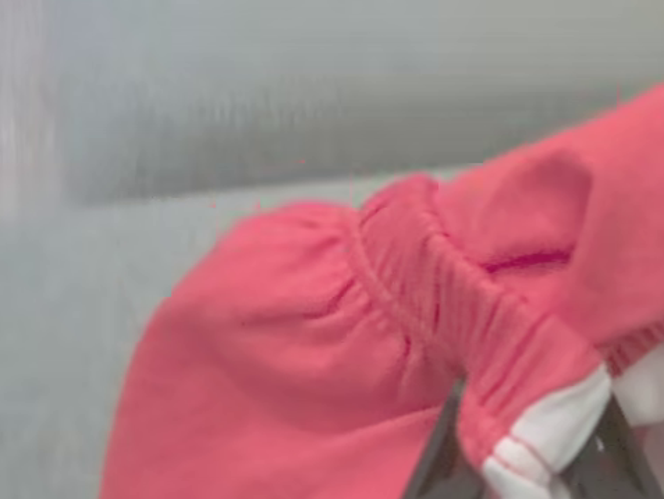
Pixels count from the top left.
Between pixel column 117, row 212 and pixel column 169, row 191, which is at greater depth? Answer in a sentence. Between pixel column 117, row 212 and pixel column 169, row 191, the object deeper in the scene is pixel column 169, row 191.
the camera and pixel column 273, row 154 less than 29 inches apart? yep
how far is pixel column 461, row 28 from pixel column 22, row 265 in real life
Answer in a sentence. Pixel column 22, row 265 and pixel column 461, row 28 sit about 13.2 inches from each other.
In this image, is pixel column 63, row 63 over 50 inches away from the camera? nope
Hey, which is nearer the camera, pixel column 22, row 265 or pixel column 461, row 28? Answer in a sentence. Comparing how far pixel column 22, row 265 and pixel column 461, row 28 are from the camera, the nearer is pixel column 22, row 265.
